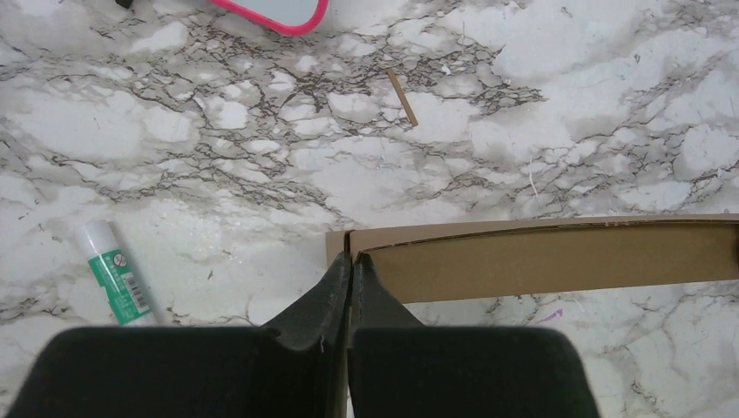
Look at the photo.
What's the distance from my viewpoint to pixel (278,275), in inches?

10.9 in

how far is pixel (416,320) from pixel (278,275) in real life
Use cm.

21.2 cm

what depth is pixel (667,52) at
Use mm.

346 mm

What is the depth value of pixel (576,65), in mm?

329 mm

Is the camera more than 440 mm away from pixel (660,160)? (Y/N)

N

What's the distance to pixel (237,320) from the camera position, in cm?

27.1 cm

